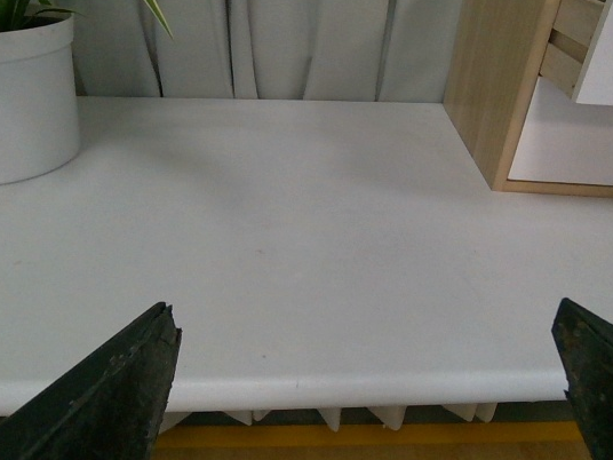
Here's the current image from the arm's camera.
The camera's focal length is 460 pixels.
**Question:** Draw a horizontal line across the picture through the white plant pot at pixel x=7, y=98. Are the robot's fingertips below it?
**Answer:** yes

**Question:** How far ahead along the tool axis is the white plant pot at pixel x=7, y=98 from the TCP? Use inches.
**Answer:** about 12.5 inches

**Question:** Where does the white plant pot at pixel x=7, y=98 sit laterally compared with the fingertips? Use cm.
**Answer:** left 27.6 centimetres

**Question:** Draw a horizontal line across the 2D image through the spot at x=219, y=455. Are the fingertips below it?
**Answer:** no

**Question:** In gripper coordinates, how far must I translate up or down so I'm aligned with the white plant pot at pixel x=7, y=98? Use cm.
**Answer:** down 3.1 centimetres

